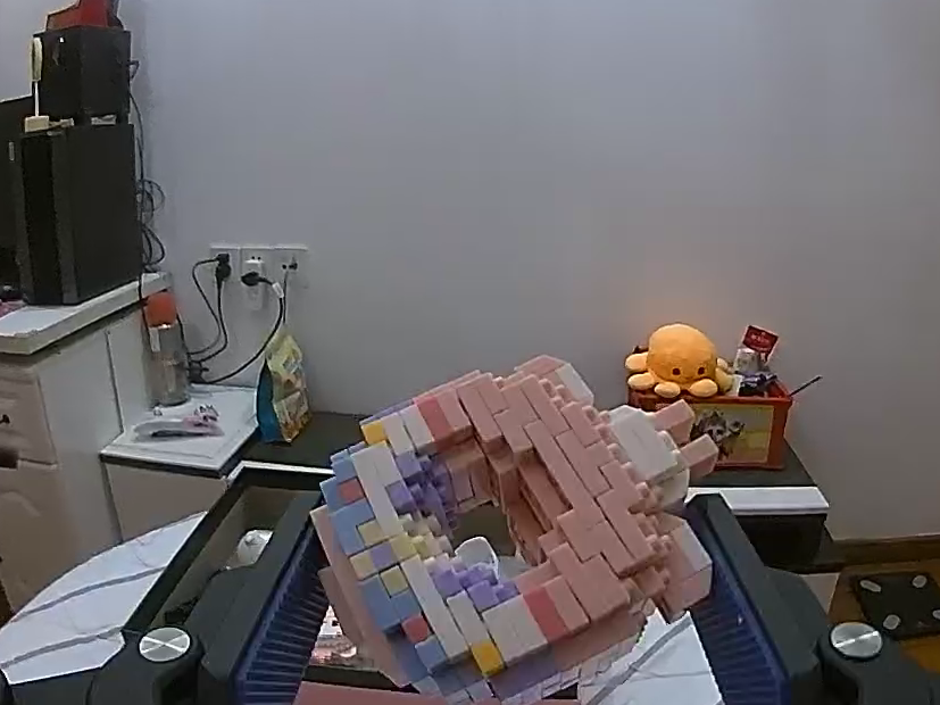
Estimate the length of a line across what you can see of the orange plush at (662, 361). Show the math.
True size ≈ 19.5 cm
Endpoints: (626, 363), (723, 359)
Size in pixels = √((723 - 626)² + (363 - 359)²) = 97 px
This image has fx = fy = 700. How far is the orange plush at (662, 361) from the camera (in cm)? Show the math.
Depth = focal length × true size / size in pixels = 700 × 19.5 / 97 = 140.7 cm
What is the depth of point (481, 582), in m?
0.091
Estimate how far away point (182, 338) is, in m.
1.578
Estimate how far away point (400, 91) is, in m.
1.410
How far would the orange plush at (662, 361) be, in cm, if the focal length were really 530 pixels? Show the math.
Depth = focal length × true size / size in pixels = 530 × 19.5 / 97 = 106.5 cm
